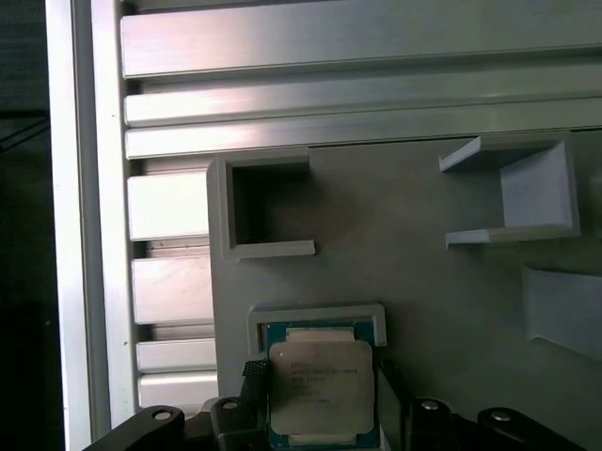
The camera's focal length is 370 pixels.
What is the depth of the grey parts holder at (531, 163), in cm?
13.4
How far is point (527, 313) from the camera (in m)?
0.167
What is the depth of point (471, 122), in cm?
17.7
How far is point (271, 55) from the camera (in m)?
0.180
